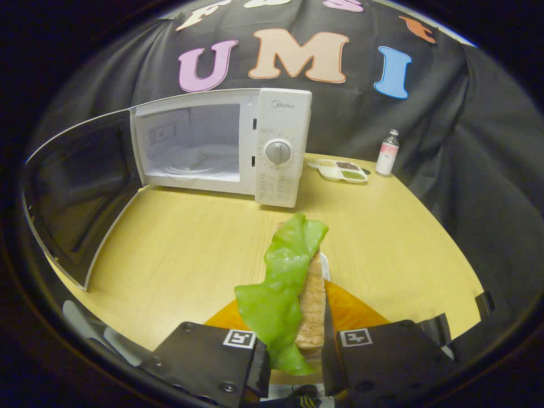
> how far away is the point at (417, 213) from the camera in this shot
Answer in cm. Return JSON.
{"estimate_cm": 39.5}
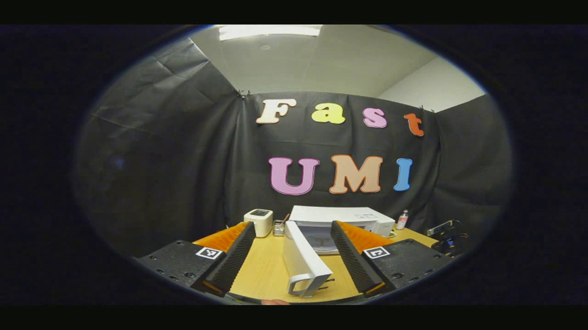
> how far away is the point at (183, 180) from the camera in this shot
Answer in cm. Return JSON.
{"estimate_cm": 58.0}
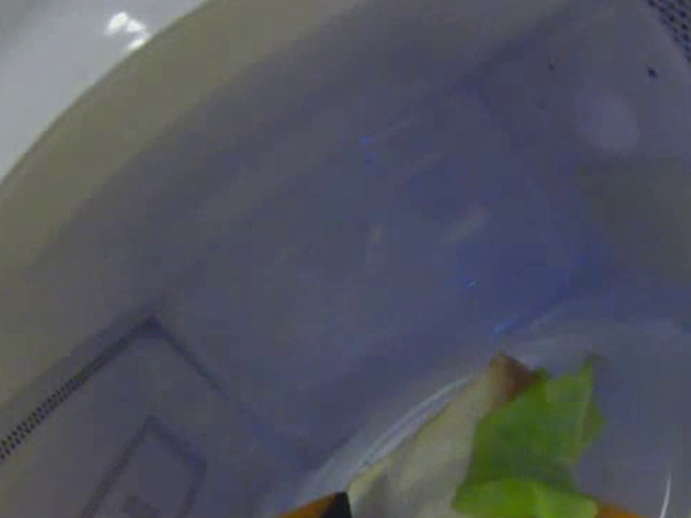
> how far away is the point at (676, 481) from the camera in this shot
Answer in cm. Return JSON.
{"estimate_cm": 11.0}
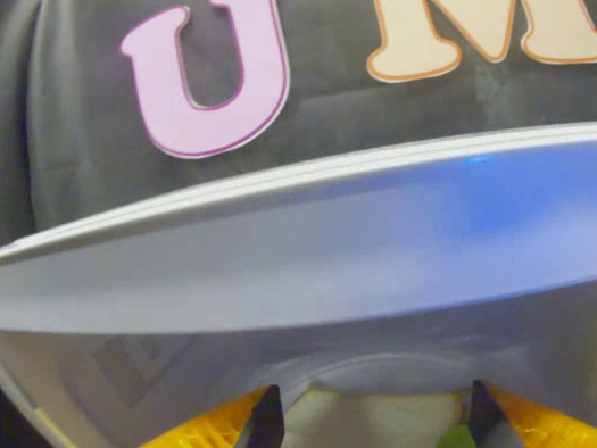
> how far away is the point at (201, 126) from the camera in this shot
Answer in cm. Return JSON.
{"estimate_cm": 48.8}
